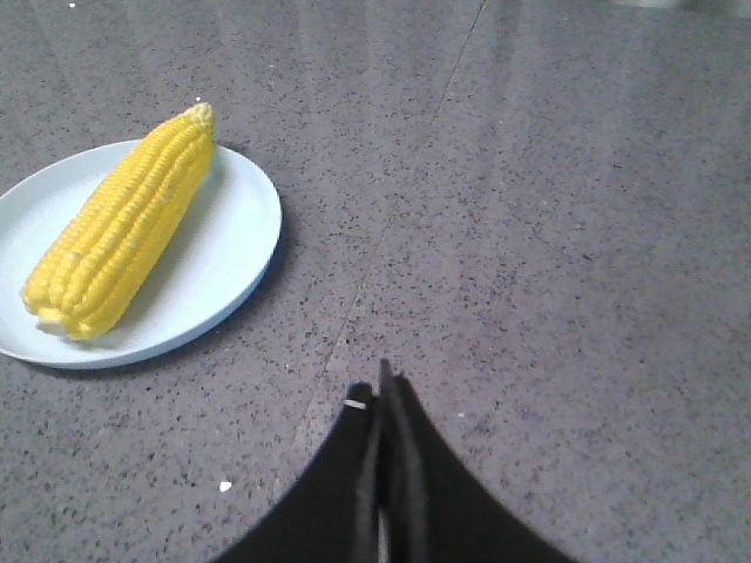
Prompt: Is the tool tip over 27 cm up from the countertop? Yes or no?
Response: No.

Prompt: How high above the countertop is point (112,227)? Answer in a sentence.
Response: Point (112,227) is 4.8 cm above the countertop.

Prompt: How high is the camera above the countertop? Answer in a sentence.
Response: The lens's height over the countertop is 25.5 cm.

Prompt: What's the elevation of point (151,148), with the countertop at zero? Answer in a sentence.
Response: Measured up from the countertop, point (151,148) is at 5.2 cm.

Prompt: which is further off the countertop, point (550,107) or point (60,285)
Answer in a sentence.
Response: The one that's higher is point (60,285).

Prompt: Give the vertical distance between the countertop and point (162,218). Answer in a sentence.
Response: Point (162,218) is 3.4 cm above the countertop.

